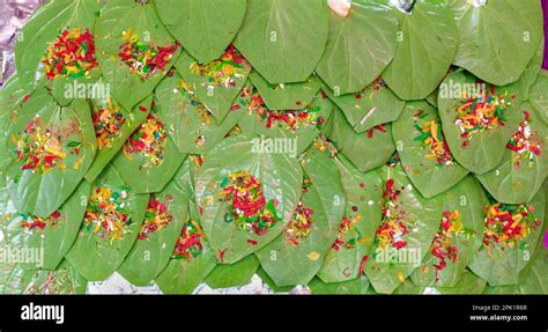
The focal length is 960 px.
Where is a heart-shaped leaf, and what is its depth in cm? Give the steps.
Location: (308, 224)
Edges: (282, 286), (332, 160)
Apparent size = √((332 − 282)² + (286 − 160)²) = 136 px
Actual size ≈ 13.0 cm
Depth = focal length × actual size ÷ apparent size = 960 × 13.0 ÷ 136 = 91.8 cm
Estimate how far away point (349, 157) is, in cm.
93.1
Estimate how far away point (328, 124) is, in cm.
92.6
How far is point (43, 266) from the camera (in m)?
0.934
